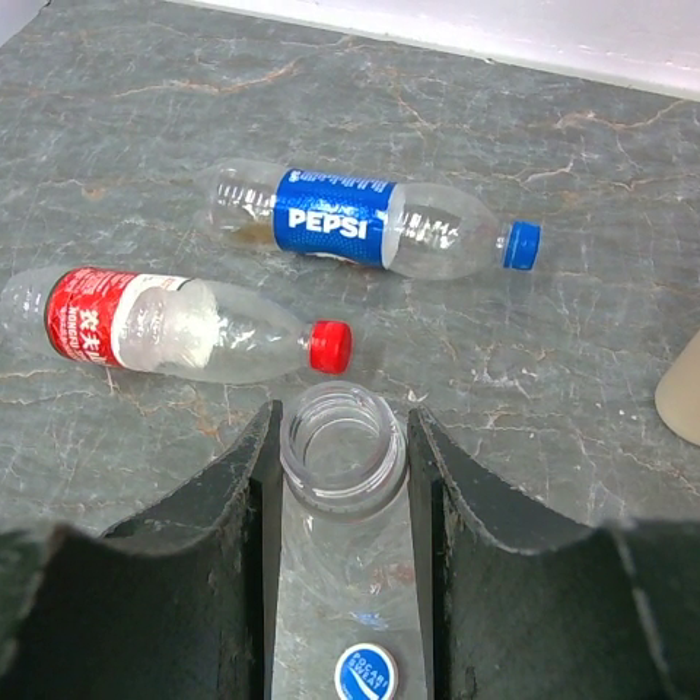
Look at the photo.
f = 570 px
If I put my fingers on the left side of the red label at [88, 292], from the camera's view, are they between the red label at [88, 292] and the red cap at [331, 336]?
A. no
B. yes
A. no
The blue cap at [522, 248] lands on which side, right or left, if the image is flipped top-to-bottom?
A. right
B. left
A. right
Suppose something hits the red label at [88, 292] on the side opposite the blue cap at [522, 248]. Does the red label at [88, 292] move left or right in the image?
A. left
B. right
B. right
